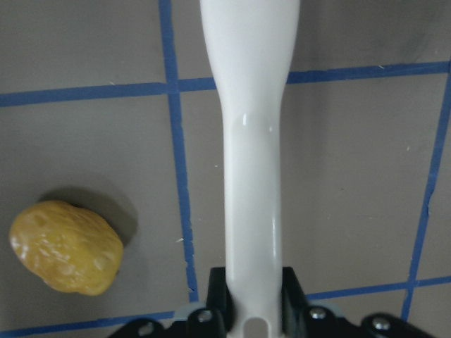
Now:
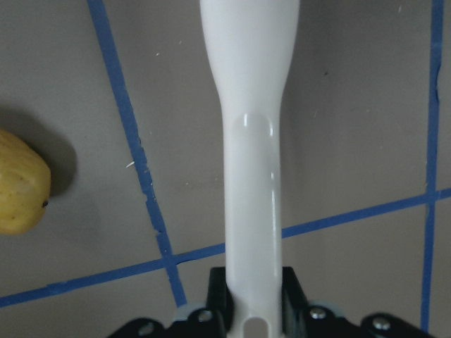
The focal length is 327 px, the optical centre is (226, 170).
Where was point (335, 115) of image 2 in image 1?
[344, 219]
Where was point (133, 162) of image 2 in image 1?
[182, 239]
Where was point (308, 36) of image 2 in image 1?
[333, 162]
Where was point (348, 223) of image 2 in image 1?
[342, 297]
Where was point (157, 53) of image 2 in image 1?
[216, 165]
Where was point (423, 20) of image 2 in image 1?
[425, 158]
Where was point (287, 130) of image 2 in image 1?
[306, 226]
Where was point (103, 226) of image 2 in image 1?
[149, 282]
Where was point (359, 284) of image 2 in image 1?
out of view
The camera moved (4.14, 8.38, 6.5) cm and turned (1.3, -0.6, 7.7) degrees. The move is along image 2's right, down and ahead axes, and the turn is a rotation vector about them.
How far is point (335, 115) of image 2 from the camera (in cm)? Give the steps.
In image 1: (344, 219)
Lens distortion: small
With the camera's turn undone = (344, 219) rotated by (-1.3, 0.6, -7.7) degrees = (354, 210)
Shift in y = 210 − 115 = 95 px
Pixels from centre = 210 − 170 = 40 px
Depth = (focal length × move down − pixels from centre × move ahead) ÷ shift = (327 × 8.38 − 40 × 6.5) ÷ 95 = (2740.26 − 260) ÷ 95 = 2480.26 ÷ 95 = 26.1 cm
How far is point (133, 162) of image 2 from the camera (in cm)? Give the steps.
In image 1: (182, 239)
Lens distortion: small
With the camera's turn undone = (182, 239) rotated by (-1.3, 0.6, -7.7) degrees = (195, 252)
Shift in y = 252 − 162 = 90 px
Pixels from centre = 252 − 170 = 82 px
Depth = (focal length × move down − pixels from centre × move ahead) ÷ shift = (327 × 8.38 − 82 × 6.5) ÷ 90 = (2740.26 − 533) ÷ 90 = 2207.26 ÷ 90 = 24.5 cm
